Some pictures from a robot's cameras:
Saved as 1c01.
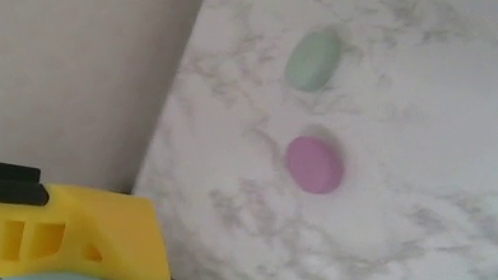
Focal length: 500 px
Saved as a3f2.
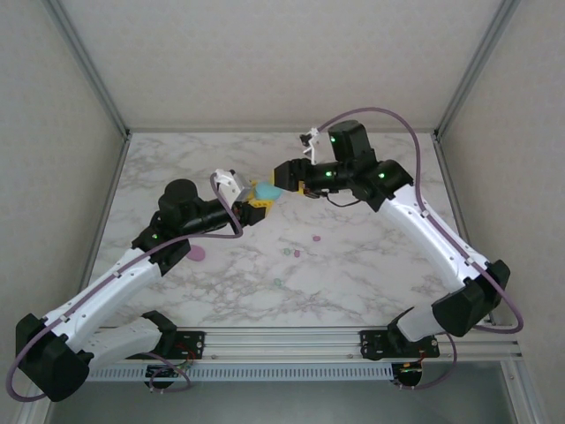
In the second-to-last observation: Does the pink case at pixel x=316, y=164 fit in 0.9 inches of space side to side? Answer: no
